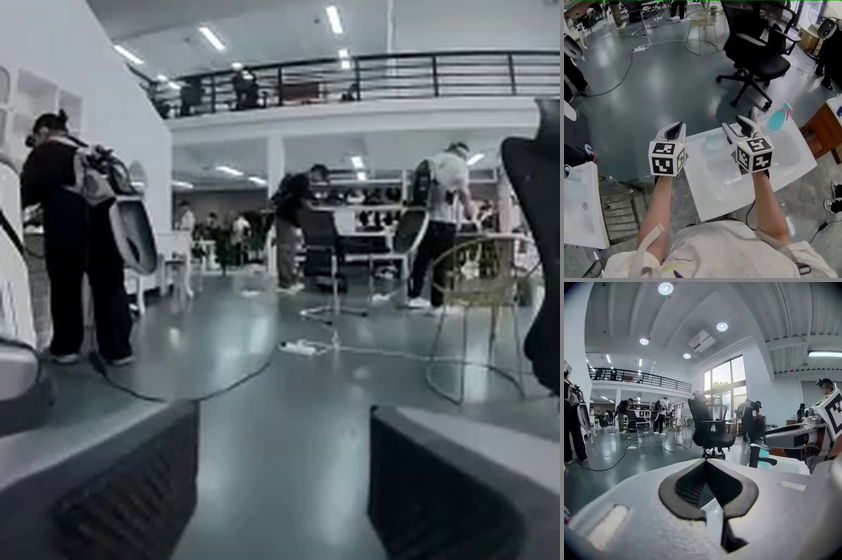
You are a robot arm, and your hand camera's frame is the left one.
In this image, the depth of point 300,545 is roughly 0.9 metres.
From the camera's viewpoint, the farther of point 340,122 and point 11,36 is point 340,122.
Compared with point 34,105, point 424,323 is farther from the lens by 0.8 metres.
